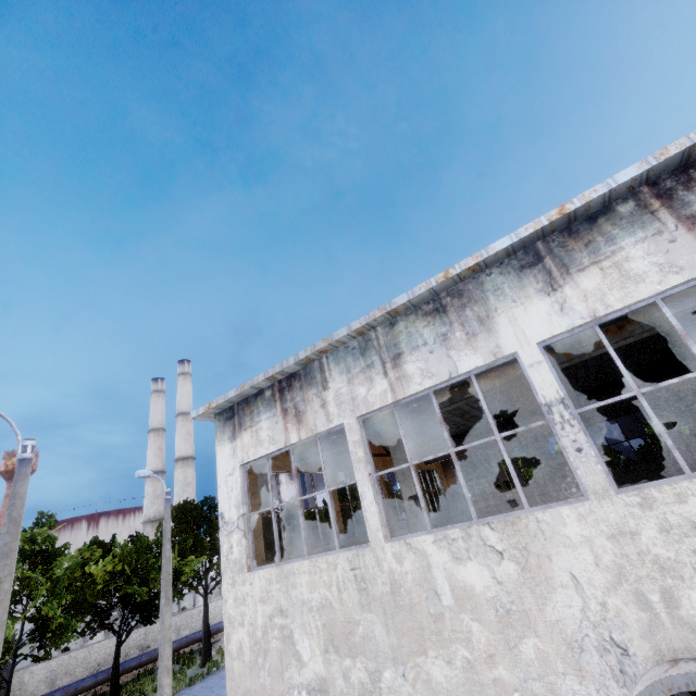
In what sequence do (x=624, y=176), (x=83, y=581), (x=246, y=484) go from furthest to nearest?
(x=83, y=581)
(x=246, y=484)
(x=624, y=176)

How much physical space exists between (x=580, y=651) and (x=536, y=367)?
4205 millimetres

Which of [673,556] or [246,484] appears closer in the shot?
[673,556]

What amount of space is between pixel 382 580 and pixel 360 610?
2.58 feet

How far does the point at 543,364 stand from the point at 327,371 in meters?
4.88

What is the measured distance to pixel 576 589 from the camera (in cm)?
517

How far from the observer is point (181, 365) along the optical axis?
51.9 m

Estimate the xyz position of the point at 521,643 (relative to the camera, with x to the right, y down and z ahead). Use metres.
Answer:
(2.67, 4.55, 5.36)

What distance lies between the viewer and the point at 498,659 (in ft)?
17.9

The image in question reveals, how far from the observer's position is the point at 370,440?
18.0m

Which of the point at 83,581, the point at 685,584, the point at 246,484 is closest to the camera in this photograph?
the point at 685,584

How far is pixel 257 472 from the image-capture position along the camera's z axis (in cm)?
1129

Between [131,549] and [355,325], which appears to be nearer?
[355,325]

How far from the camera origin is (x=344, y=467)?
49.7 ft

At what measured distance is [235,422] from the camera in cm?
1049

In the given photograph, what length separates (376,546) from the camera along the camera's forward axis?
7043mm

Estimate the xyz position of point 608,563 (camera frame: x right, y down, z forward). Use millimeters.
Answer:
(3780, 3133, 5051)

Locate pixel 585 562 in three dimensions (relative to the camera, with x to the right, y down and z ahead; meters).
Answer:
(3.54, 3.20, 5.19)

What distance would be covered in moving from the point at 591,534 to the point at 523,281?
4406mm

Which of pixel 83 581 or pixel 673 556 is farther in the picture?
pixel 83 581

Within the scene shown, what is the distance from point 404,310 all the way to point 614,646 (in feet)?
21.0

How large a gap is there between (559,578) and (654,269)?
512 centimetres

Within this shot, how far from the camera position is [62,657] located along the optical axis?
71.2ft
